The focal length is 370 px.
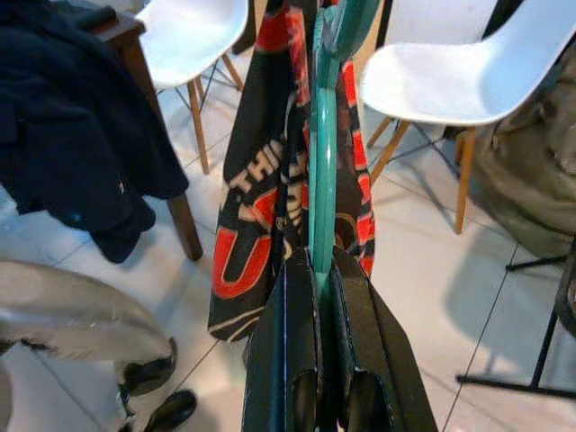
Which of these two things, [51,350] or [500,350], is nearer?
[51,350]

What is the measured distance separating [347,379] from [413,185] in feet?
4.062

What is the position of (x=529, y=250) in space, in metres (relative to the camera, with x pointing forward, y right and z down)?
(1.067, 0.711, 0.119)

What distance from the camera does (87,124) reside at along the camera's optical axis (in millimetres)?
502

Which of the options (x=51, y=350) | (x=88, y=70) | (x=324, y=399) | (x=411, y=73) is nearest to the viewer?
(x=324, y=399)

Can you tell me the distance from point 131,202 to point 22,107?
23.7 centimetres

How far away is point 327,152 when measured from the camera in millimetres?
86

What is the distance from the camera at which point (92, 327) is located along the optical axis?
1.390ft

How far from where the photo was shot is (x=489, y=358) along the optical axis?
88.7 cm

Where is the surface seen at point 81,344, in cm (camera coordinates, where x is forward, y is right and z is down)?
(42.4, -23.9, 15.6)

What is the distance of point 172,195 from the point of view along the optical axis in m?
0.792

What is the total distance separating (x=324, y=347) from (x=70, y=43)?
58.4cm

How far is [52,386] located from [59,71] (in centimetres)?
74.7

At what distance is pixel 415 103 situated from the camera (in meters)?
0.910

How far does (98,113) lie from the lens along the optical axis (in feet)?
1.796

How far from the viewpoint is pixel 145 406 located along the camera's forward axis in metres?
0.705

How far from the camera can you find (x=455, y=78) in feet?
3.240

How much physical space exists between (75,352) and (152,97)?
1.529 ft

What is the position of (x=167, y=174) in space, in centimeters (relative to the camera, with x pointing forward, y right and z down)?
(76.0, -24.7, -7.5)

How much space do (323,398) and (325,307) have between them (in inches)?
0.78

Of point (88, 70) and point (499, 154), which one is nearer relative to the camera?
point (88, 70)

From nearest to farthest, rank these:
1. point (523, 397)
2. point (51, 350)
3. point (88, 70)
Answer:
point (51, 350)
point (88, 70)
point (523, 397)
